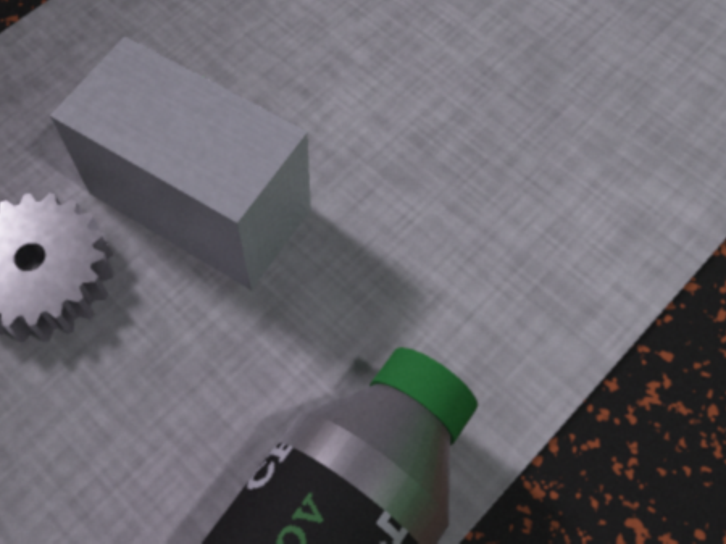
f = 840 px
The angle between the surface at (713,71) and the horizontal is 0°.
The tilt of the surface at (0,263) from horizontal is 0°.
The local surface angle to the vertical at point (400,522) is 53°.
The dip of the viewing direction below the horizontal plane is 65°.
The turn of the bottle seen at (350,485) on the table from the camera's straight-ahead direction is 31°.
